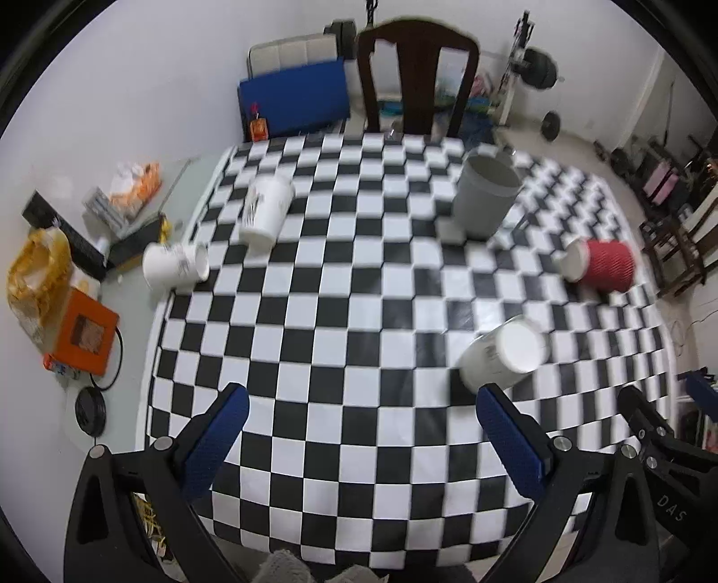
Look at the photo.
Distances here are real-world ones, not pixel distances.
[INFO] spatial distance the point at (x=218, y=202) to the point at (x=443, y=247): 401 mm
[INFO] the point at (x=443, y=247) camera distance: 373 mm
[INFO] depth of the point at (x=468, y=407): 286 mm
[INFO] the point at (x=326, y=505) z distance from camera: 248 mm
[INFO] range the point at (x=468, y=407) to the point at (x=420, y=184): 351 mm
[INFO] the point at (x=218, y=202) farther than the point at (x=156, y=343) by: 104 mm
[INFO] the point at (x=420, y=184) depth (from camera): 426 mm
[INFO] distance from camera to the point at (x=215, y=133): 784 mm
